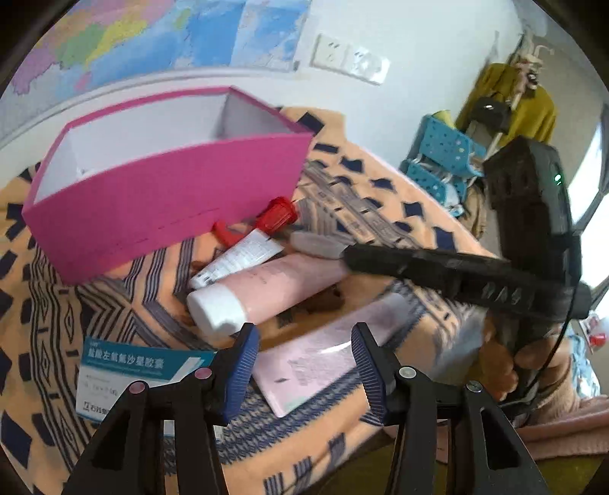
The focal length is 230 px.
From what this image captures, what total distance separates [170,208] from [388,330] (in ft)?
0.758

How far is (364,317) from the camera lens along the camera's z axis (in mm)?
199

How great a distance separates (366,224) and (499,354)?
9.47 inches

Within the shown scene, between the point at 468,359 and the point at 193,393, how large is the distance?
1.461m

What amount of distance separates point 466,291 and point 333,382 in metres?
0.128

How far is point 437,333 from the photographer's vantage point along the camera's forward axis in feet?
0.742

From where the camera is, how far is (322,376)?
0.166 meters

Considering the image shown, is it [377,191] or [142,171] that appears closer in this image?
[142,171]

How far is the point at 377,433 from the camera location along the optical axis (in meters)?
0.155

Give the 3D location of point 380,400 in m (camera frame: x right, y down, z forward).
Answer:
(0.026, 0.047, 0.070)

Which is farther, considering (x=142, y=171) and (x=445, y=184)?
(x=445, y=184)

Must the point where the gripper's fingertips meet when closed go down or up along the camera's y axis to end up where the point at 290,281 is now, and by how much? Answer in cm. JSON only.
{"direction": "up", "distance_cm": 2.4}

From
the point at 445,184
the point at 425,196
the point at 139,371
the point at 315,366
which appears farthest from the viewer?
the point at 445,184

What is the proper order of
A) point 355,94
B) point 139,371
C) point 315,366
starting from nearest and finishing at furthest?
point 139,371 < point 315,366 < point 355,94

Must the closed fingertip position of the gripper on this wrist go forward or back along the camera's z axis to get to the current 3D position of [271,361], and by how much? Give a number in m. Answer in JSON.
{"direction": "forward", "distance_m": 0.027}

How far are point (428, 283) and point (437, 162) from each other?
2.948ft

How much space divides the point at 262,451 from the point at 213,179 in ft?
0.735

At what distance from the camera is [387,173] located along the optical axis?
451 mm

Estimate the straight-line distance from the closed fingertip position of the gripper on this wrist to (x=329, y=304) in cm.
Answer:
8.7

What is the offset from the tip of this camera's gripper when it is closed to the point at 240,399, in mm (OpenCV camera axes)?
(-25, 17, -52)

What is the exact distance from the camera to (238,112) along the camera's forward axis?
310mm

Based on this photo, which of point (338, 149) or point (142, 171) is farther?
point (338, 149)

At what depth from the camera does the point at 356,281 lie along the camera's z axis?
245 millimetres

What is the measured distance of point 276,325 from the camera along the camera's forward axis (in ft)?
0.627

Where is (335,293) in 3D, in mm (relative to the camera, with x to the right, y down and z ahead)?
(28, 24, 218)

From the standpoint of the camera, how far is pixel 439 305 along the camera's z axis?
25.3 centimetres

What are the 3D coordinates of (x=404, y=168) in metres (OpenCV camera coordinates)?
(0.423, -0.422, 0.872)
